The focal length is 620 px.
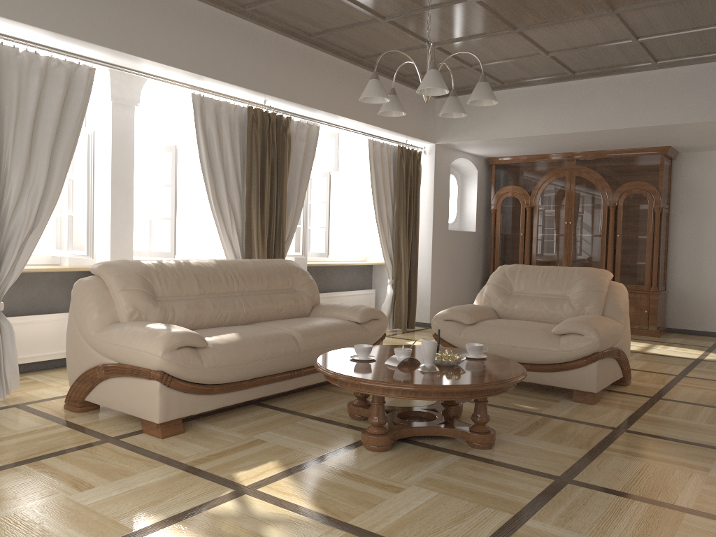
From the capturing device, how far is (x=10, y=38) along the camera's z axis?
380 centimetres

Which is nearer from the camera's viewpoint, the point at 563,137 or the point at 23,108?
the point at 23,108

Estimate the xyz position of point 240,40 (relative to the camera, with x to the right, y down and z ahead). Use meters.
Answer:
(-0.96, -1.86, 5.07)

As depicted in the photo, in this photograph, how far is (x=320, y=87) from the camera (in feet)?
19.4

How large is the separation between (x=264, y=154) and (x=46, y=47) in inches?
77.7

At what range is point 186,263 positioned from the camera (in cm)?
419

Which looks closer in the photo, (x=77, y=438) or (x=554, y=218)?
(x=77, y=438)

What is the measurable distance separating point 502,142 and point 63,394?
18.2 feet

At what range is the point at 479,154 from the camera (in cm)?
847

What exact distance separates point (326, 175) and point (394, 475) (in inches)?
170

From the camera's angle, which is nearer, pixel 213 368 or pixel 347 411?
pixel 213 368

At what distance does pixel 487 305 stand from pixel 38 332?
3516 millimetres

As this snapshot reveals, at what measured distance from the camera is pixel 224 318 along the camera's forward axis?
4.17 meters

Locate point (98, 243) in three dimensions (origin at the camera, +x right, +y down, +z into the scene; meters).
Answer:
(-2.05, -0.20, 4.91)

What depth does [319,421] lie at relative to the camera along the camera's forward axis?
3.61 m

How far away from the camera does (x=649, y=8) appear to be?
4.75 meters

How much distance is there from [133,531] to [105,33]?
3.27m

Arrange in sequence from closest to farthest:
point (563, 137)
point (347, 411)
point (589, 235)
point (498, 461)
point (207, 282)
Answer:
point (498, 461) → point (347, 411) → point (207, 282) → point (563, 137) → point (589, 235)

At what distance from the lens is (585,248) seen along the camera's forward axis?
805 centimetres

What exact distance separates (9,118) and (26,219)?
624mm

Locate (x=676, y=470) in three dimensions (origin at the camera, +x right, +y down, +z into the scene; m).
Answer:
(1.52, 0.96, 2.96)

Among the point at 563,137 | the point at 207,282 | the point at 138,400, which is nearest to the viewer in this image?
the point at 138,400

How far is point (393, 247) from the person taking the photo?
748 cm
